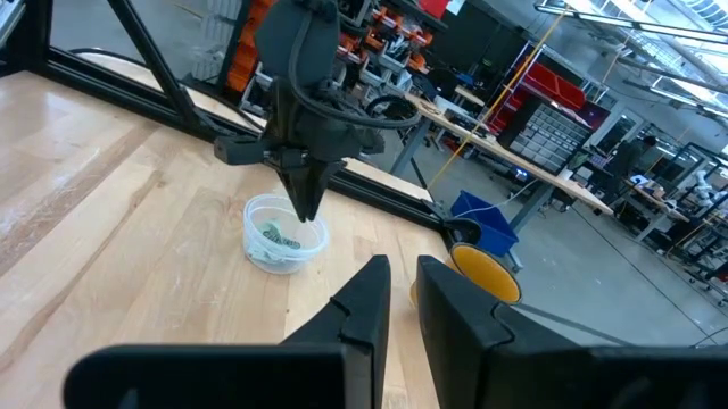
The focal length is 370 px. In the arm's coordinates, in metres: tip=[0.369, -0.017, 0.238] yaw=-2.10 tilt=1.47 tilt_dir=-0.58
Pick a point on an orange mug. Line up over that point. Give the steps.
Orange mug: pixel (471, 263)
Going straight down, the gripper lands: below the image
Offset right in the image ≈ 0.233 m
Offset up in the image ≈ 0.338 m
Image right, in the arm's axes = (cos(yaw), sin(yaw)) = (cos(-2.10), sin(-2.10)) = (-0.505, -0.863)
Image up, in the arm's axes = (-sin(yaw), cos(yaw)) = (0.863, -0.505)
Move = offset right × image right + offset up × image up = 0.233 × (-0.505, -0.863) + 0.338 × (0.863, -0.505) = (0.174, -0.372) m
Goal = tip + move = (0.369, -0.017) + (0.174, -0.372) = (0.543, -0.389) m
Distance to move = √(0.174² + (-0.372)²) = 0.411 m
Already lined up (within 0.02 m)? 0.411 ≥ 0.02, so no
